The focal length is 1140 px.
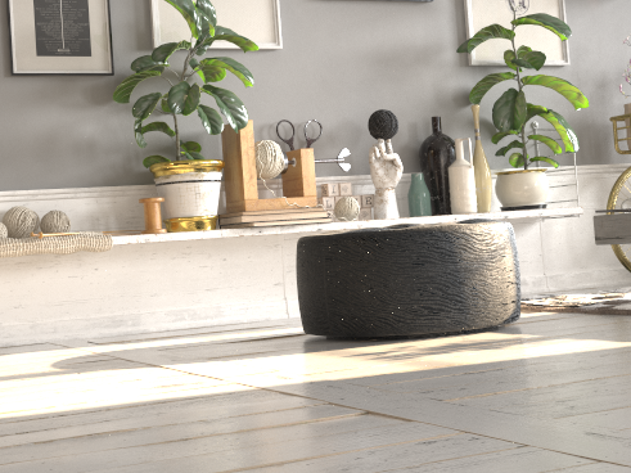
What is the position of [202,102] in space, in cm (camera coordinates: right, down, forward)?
(-48, -57, 476)

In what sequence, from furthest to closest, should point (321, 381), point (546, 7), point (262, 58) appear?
1. point (546, 7)
2. point (262, 58)
3. point (321, 381)

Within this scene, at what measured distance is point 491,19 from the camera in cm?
541

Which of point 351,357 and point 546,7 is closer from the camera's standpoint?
point 351,357

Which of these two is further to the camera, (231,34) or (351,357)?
(231,34)

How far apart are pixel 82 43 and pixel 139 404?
8.06 ft

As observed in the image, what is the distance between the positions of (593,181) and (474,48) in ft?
3.04

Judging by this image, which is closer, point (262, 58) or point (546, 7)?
point (262, 58)

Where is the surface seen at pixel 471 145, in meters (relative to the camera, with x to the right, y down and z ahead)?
(0.68, -0.40, 4.99)

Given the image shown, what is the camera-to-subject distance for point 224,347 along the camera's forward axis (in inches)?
143

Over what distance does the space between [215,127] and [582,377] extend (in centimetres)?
231

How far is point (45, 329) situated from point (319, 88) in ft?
5.22

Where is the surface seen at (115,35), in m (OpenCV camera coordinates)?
(-0.82, -0.82, 4.60)

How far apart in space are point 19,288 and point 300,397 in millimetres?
2341

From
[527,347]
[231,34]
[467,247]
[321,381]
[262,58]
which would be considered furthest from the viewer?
[262,58]

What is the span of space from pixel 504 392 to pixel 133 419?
2.36 ft

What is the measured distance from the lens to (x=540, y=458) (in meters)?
1.58

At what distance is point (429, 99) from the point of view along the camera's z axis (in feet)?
17.3

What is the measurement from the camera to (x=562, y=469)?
1.50m

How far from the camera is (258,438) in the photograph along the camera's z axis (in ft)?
6.27

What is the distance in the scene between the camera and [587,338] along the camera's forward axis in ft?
10.4

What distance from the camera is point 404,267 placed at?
136 inches

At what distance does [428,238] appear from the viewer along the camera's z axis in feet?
11.3
